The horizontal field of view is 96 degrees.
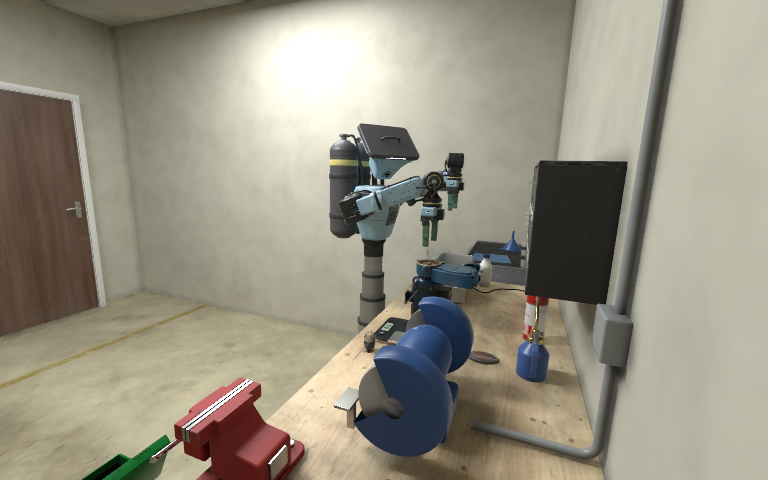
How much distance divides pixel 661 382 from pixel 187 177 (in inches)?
154.48

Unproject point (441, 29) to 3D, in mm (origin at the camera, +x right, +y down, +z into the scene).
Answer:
(394, -1444, 2394)

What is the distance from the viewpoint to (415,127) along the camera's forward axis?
2.573 m

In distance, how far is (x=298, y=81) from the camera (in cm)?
286.4

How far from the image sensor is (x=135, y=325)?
3177 millimetres

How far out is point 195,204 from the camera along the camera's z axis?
352.2cm

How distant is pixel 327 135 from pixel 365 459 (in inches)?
101.17

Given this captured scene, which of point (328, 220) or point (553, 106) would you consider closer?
point (553, 106)

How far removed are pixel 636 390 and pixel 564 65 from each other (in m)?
2.229

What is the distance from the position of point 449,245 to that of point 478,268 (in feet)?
4.524

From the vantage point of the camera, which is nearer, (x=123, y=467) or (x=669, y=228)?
(x=669, y=228)

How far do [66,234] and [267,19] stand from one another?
2688 millimetres

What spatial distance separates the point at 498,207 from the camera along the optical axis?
2.451 meters

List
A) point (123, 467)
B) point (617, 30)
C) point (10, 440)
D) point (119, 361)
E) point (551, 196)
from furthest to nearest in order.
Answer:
1. point (119, 361)
2. point (10, 440)
3. point (123, 467)
4. point (617, 30)
5. point (551, 196)

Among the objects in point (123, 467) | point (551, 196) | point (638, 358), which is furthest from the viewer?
point (123, 467)

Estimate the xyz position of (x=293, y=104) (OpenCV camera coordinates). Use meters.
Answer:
(-0.756, -1.132, 2.917)

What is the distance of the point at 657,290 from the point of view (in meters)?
0.482

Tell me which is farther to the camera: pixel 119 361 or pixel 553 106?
pixel 119 361

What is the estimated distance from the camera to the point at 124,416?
202.2 centimetres

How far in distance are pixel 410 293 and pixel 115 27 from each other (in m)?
4.287

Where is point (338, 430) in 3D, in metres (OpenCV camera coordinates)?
(-0.094, 0.394, 0.722)

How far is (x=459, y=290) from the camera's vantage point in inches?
55.86

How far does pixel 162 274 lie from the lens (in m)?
3.886
